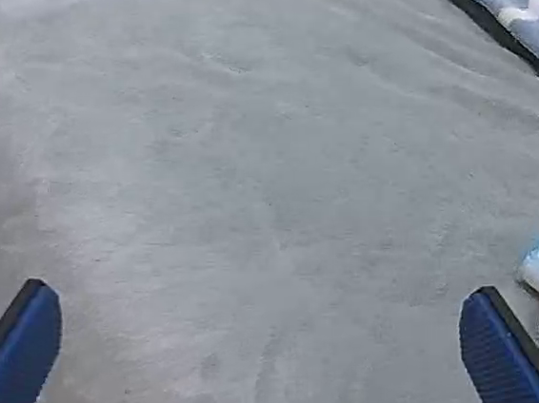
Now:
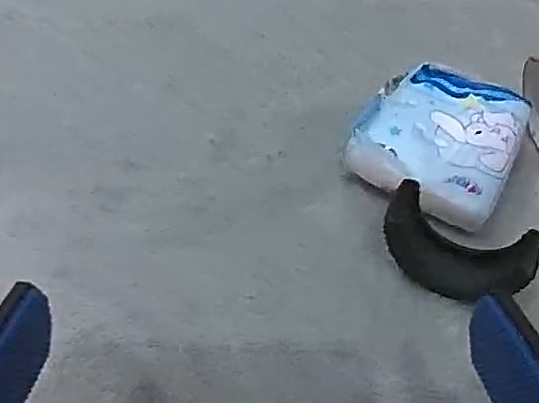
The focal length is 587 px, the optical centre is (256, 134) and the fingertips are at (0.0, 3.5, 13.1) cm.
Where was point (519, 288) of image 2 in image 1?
out of view
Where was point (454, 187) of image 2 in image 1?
out of view
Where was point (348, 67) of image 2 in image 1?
[527, 209]
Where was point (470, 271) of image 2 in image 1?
out of view
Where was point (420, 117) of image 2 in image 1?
out of view
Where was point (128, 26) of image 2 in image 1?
[375, 145]
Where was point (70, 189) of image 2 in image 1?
[339, 251]
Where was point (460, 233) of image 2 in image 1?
out of view
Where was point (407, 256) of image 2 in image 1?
out of view
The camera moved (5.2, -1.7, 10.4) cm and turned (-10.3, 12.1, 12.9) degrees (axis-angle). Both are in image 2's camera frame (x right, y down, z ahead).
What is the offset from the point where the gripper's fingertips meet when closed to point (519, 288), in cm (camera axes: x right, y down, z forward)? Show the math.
Match in image 1: out of view, so can't triangulate
Depth ≈ 16.5 cm
Right of the camera ≈ 8.2 cm
Down from the camera ≈ 4.8 cm
From the fingertips = (right, down, depth) − fingertips = (8.2, 4.8, 16.5) − (0.0, 3.5, 13.1) = (8.2, 1.3, 3.4) cm
Between the fingers? no
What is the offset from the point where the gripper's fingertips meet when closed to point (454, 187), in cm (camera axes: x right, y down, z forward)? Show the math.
Match in image 1: out of view, so can't triangulate
Depth ≈ 18.7 cm
Right of the camera ≈ 6.6 cm
Down from the camera ≈ 1.8 cm
From the fingertips = (right, down, depth) − fingertips = (6.6, 1.8, 18.7) − (0.0, 3.5, 13.1) = (6.6, -1.7, 5.6) cm
Between the fingers? no
